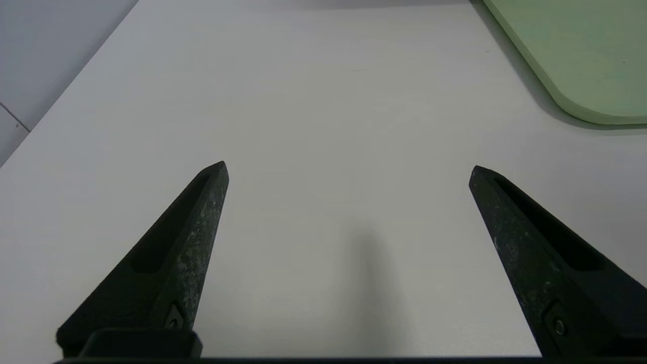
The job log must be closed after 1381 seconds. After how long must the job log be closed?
1381 seconds

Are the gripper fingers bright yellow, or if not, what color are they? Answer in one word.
Black

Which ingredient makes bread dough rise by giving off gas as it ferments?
Yeast

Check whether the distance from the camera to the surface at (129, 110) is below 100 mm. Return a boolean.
False

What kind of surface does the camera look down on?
It is a smooth, pale, plain surface that looks like a tabletop.

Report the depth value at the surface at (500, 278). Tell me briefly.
The surface at (500, 278) sits 169 mm from the camera.

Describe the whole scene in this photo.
Two dark gripper fingers reach in from the lower left and lower right over a smooth, pale surface. A flat, light green item with a rounded corner is partly visible at the upper right. The middle of the surface is empty apart from a faint shadow.

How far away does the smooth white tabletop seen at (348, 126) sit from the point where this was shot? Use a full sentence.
From the viewpoint of this photo, the smooth white tabletop seen at (348, 126) is 248 mm away.

